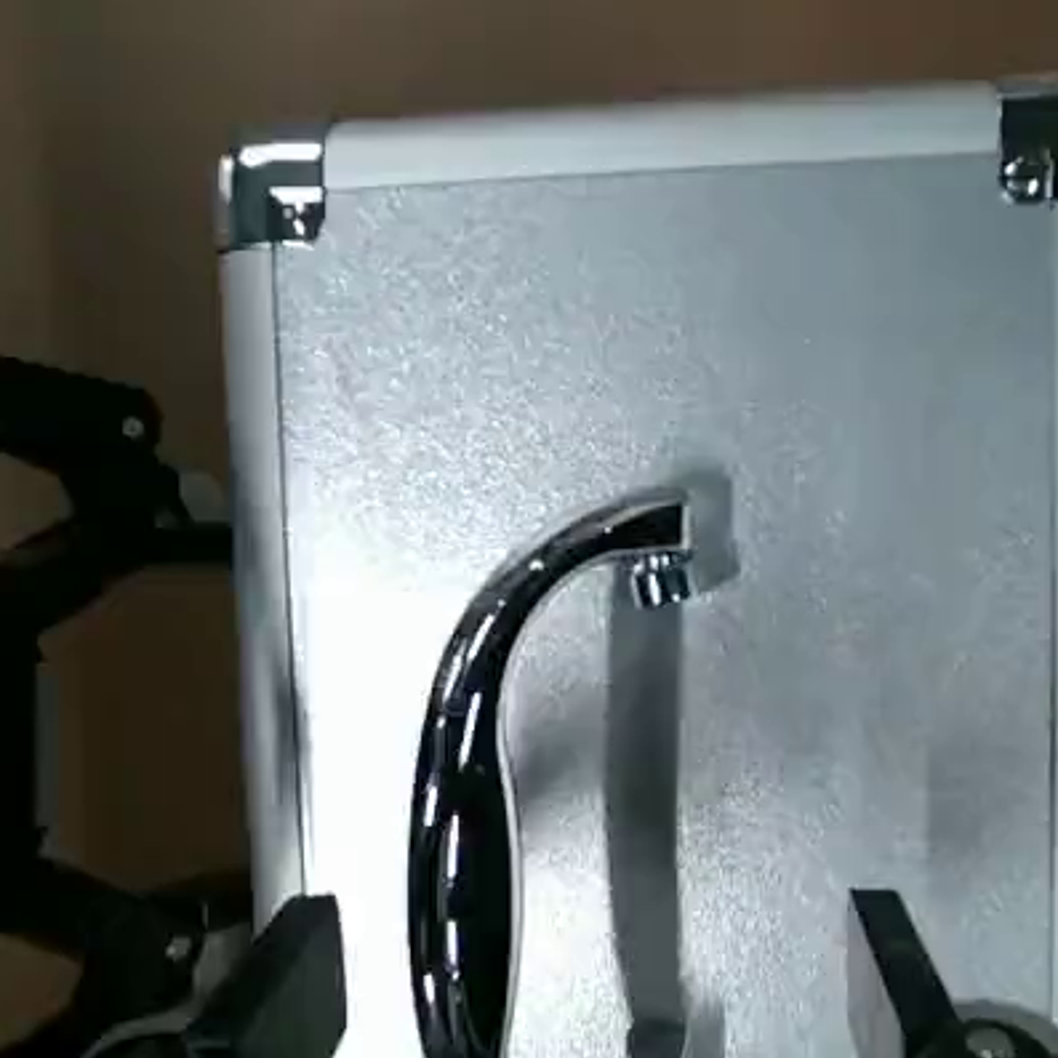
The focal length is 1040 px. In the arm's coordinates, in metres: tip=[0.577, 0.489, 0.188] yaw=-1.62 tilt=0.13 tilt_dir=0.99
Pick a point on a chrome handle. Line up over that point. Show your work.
Chrome handle: at (462, 843)
Where the gripper would land: (628, 854)
Gap right in the picture ≈ -0.020 m
Gap up in the picture ≈ 0.012 m
Picture right, in the arm's axes = (cos(yaw), sin(yaw)) = (cos(-1.62), sin(-1.62)) = (-0.049, -0.999)
Picture up, in the arm's axes = (-sin(yaw), cos(yaw)) = (0.999, -0.049)
Move = gap right × picture right + gap up × picture up = -0.020 × (-0.049, -0.999) + 0.012 × (0.999, -0.049) = (0.013, 0.019) m
Target = tip + move = (0.577, 0.489) + (0.013, 0.019) = (0.590, 0.508) m
Length of the move = √(0.013² + 0.019²) = 0.023 m
Already lined up (within 0.02 m)? 0.023 ≥ 0.02, so no
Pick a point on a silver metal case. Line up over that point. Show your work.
Silver metal case: at (830, 315)
Where the gripper would land: (628, 854)
Gap right in the picture ≈ 0.035 m
Gap up in the picture ≈ 0.093 m
Picture right, in the arm's axes = (cos(yaw), sin(yaw)) = (cos(-1.62), sin(-1.62)) = (-0.049, -0.999)
Picture up, in the arm's axes = (-sin(yaw), cos(yaw)) = (0.999, -0.049)
Move = gap right × picture right + gap up × picture up = 0.035 × (-0.049, -0.999) + 0.093 × (0.999, -0.049) = (0.091, -0.040) m
Target = tip + move = (0.577, 0.489) + (0.091, -0.040) = (0.668, 0.449) m
Length of the move = √(0.091² + (-0.040)²) = 0.099 m
Already lined up (within 0.02 m)? 0.099 ≥ 0.02, so no
